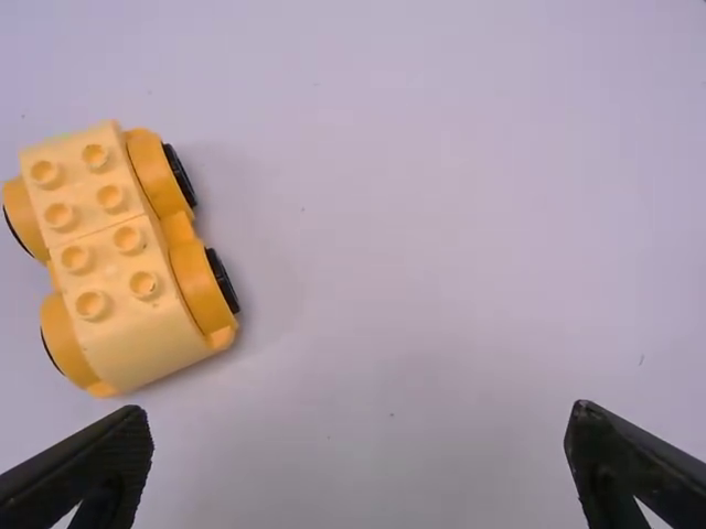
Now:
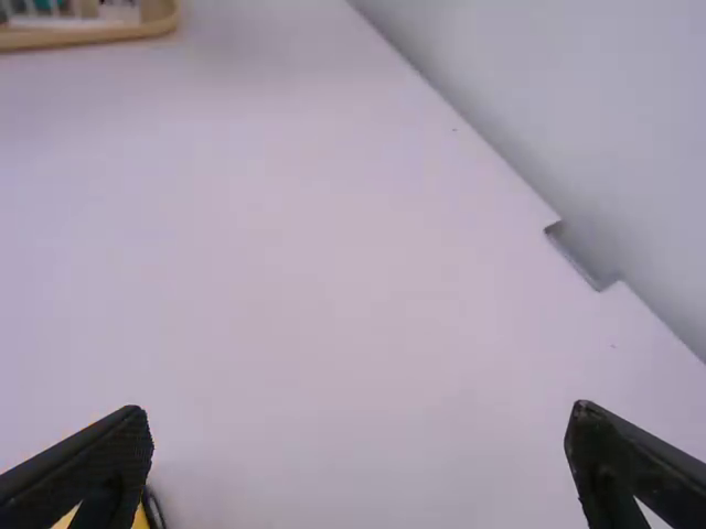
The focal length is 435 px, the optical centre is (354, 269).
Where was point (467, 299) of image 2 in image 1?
[544, 16]
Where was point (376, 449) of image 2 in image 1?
[422, 155]
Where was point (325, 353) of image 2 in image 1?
[369, 58]
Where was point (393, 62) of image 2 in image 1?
out of view
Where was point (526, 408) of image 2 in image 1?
[603, 134]
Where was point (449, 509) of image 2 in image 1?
[499, 219]
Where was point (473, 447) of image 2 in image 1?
[534, 166]
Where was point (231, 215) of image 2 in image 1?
out of view
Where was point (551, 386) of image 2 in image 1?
[637, 116]
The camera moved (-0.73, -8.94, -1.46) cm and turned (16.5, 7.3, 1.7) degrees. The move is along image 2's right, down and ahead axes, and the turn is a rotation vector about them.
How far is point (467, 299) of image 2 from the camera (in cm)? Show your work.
Match in image 1: (544, 16)
Lens distortion: small
Without the rotation = (544, 16) rotated by (-16.5, -7.3, -1.7) degrees = (460, 166)
Parallax in y = 166 - 299 = -133 px
Pixels from centre = 166 - 269 = -103 px
Depth = (focal length * move down - pixels from centre * move ahead) / parallax = (435 * (-8.94) - (-103) * (-1.46)) / (-133) = (-3888.9 - 150.38) / (-133) = -4039.28 / (-133) = 30.4 cm
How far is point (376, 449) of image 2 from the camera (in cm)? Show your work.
Match in image 1: (422, 155)
Lens distortion: small
Without the rotation = (422, 155) rotated by (-16.5, -7.3, -1.7) degrees = (363, 282)
Parallax in y = 282 - 449 = -167 px
Pixels from centre = 282 - 269 = 13 px
Depth = (focal length * move down - pixels from centre * move ahead) / parallax = (435 * (-8.94) - 13 * (-1.46)) / (-167) = (-3888.9 - (-18.98)) / (-167) = -3869.92 / (-167) = 23.2 cm
